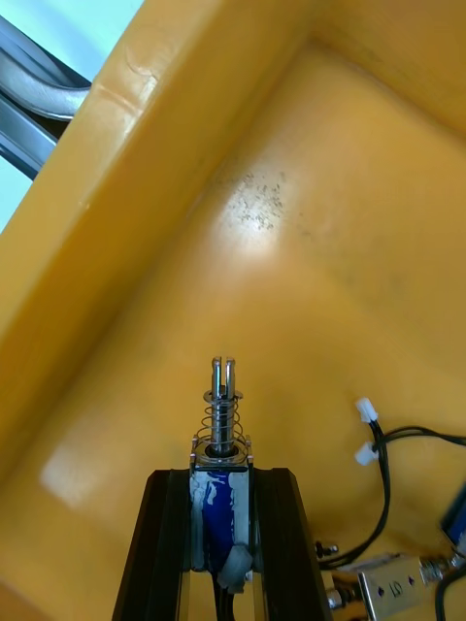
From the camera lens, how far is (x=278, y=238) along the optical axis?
0.500ft

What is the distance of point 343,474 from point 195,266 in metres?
0.104

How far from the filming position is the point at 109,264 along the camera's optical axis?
123mm

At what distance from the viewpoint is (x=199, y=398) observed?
159 mm

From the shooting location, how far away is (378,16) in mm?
122

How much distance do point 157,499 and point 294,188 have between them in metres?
0.119

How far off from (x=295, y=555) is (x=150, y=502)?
0.034 meters

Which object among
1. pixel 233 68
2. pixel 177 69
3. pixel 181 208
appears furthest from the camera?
pixel 181 208

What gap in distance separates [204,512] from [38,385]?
3.09 inches

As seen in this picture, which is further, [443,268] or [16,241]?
[443,268]

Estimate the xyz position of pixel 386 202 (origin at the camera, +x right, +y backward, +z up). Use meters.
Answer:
(0.064, -0.148, 0.039)

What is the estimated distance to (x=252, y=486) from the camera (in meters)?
0.094

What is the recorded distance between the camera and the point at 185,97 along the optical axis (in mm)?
99

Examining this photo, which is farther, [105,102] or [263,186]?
[263,186]

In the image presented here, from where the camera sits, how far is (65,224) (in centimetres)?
9.3

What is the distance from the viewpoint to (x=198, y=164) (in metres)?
0.134

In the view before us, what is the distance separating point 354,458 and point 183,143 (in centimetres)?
13.5

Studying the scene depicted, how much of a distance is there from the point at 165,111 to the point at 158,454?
0.132 metres

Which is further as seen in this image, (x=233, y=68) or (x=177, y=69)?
(x=233, y=68)

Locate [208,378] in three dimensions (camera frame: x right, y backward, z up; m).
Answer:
(-0.006, -0.158, -0.032)

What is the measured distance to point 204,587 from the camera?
16.2 centimetres

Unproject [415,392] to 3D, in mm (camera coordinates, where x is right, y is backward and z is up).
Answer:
(76, -150, -36)

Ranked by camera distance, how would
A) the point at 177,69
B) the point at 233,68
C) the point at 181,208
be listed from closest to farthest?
the point at 177,69 < the point at 233,68 < the point at 181,208
